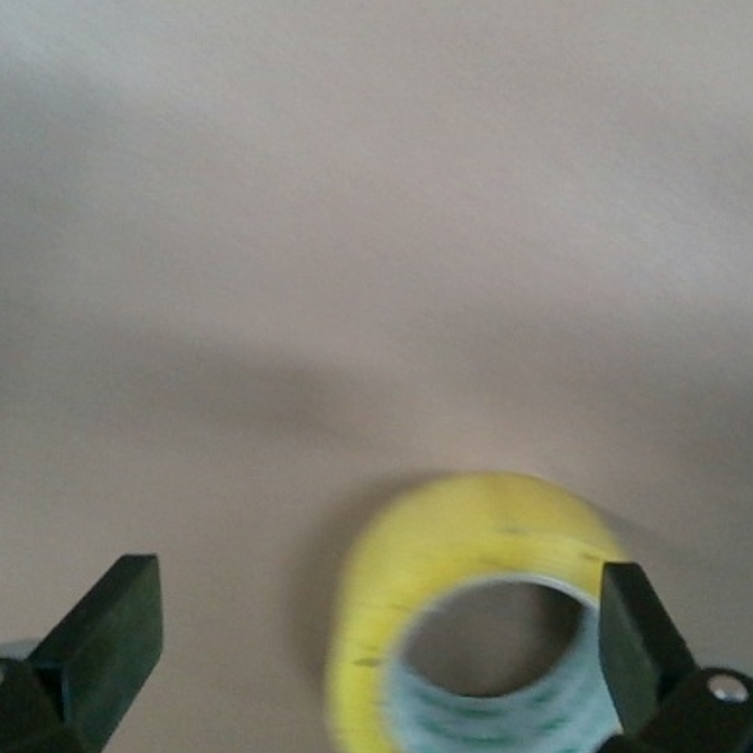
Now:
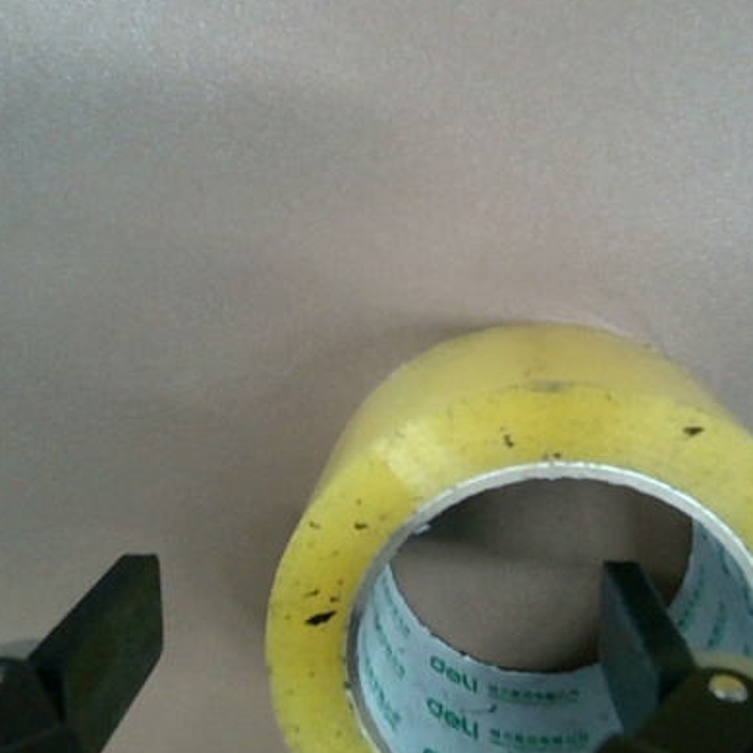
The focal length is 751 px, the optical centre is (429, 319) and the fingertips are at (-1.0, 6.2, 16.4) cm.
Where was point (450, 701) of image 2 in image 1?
[431, 716]
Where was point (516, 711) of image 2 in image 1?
[471, 722]
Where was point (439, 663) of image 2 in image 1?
[421, 692]
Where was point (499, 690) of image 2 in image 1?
[460, 709]
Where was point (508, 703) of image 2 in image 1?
[466, 717]
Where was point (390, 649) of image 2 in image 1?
[403, 684]
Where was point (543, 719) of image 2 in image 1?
[487, 727]
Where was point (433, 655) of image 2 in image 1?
[423, 687]
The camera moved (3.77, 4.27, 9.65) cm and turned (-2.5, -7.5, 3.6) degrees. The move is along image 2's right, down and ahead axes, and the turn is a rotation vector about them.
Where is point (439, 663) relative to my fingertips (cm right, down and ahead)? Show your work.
In image 1: (421, 692)
Lens distortion: small
Corrected for the turn = (421, 692) rotated by (2.5, 7.5, -3.6) degrees = (541, 652)
Disparity in x = 541 - 439 = 102 px
Pixels from centre = 541 - 429 = 112 px
Depth = (focal length * move right - pixels from centre * move ahead) / disparity = (751 * 3.77 - 112 * 9.65) / 102 = (2831.27 - 1080.8) / 102 = 1750.47 / 102 = 17.2 cm
Right of the camera = (x - centre x) * depth / focal length = (439 - 429) * 17.2 / 751 = 0.2 cm
Down from the camera = (y - centre y) * depth / focal length = (663 - 319) * 17.2 / 751 = 7.9 cm
From the fingertips = (right, down, depth) - fingertips = (0.2, 7.9, 17.2) - (-1.0, 6.2, 16.4) = (1.2, 1.7, 0.8) cm
Between the fingers? no
